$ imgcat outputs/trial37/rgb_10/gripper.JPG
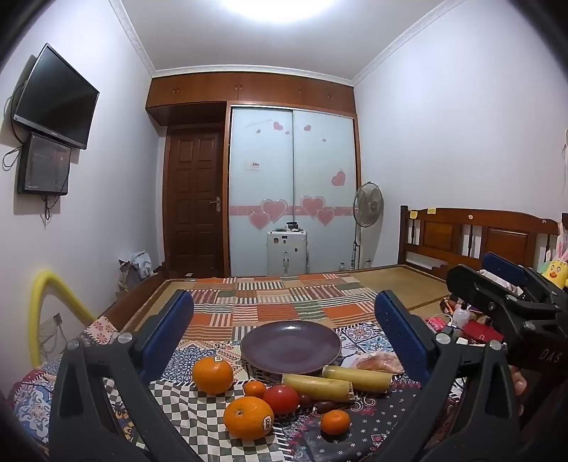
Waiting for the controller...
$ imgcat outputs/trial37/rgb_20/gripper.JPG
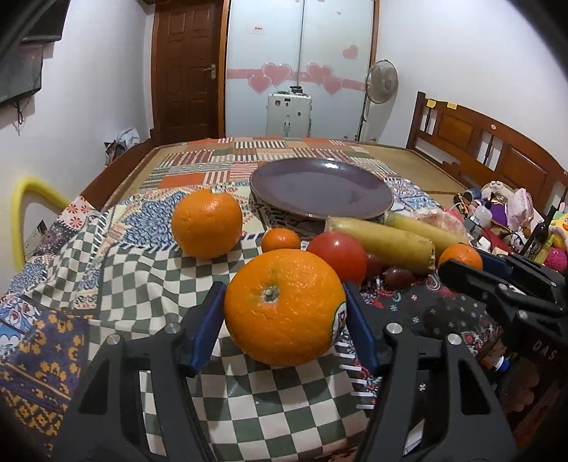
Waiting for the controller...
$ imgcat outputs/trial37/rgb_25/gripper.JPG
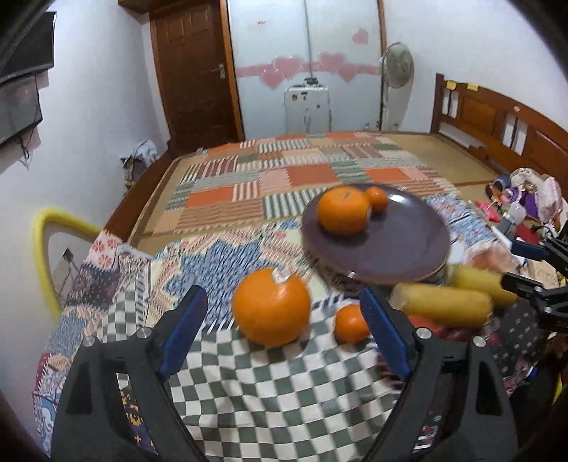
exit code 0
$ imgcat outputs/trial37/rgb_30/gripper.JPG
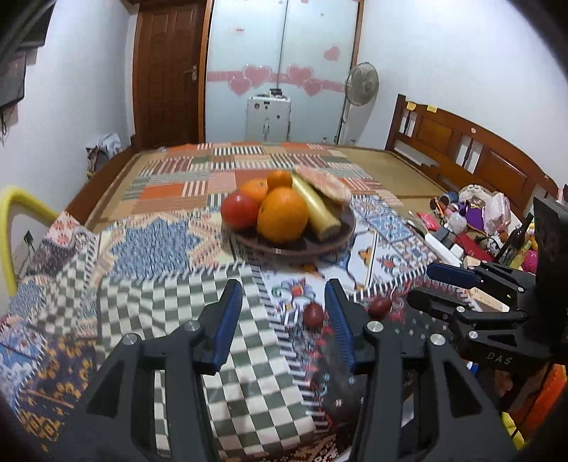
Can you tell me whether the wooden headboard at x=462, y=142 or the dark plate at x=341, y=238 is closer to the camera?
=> The dark plate.
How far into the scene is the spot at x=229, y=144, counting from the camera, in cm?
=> 124.7 centimeters.
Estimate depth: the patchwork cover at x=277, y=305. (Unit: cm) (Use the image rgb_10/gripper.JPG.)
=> 105.0 centimeters.
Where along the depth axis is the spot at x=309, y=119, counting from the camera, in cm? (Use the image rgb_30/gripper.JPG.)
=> 210.1 centimeters.
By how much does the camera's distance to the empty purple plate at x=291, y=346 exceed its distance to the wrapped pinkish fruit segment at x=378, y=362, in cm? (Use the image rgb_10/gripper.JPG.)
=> 8.9 centimeters.
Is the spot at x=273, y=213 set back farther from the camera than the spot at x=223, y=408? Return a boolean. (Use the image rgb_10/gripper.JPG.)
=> True
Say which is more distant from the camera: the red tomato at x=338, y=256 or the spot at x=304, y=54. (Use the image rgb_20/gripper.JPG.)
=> The spot at x=304, y=54.
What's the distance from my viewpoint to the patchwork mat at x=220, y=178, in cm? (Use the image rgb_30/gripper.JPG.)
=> 86.3 centimeters.
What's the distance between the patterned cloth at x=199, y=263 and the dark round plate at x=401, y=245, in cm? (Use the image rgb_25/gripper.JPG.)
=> 25.8 centimeters.
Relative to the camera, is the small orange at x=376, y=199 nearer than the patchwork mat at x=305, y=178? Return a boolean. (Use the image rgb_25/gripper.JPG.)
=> True
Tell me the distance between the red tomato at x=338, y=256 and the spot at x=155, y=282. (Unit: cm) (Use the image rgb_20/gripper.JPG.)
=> 14.4 centimeters.
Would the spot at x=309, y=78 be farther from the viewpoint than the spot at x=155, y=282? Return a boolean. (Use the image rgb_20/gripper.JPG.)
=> True
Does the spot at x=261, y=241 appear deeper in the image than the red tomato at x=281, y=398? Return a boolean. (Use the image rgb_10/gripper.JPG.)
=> True
